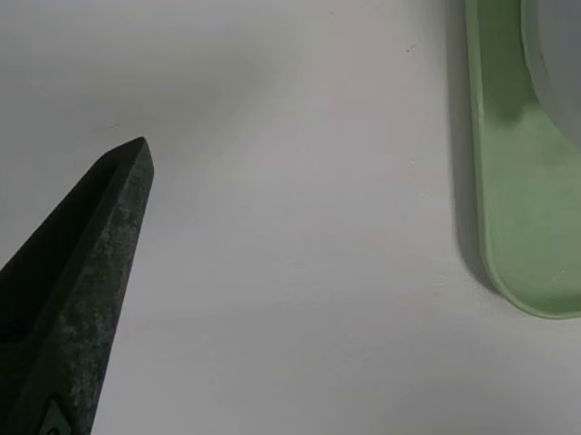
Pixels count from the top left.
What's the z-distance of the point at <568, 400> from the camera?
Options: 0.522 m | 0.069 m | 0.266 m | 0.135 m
0.266 m
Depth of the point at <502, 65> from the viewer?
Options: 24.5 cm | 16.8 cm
24.5 cm
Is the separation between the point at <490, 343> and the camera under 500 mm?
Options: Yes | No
Yes
